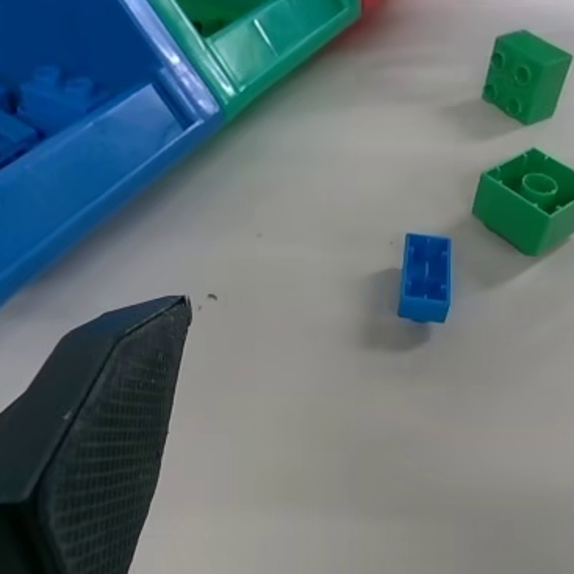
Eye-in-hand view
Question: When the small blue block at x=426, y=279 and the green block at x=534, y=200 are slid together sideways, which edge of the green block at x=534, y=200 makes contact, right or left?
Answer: left

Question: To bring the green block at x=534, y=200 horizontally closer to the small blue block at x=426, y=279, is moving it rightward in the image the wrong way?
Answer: yes

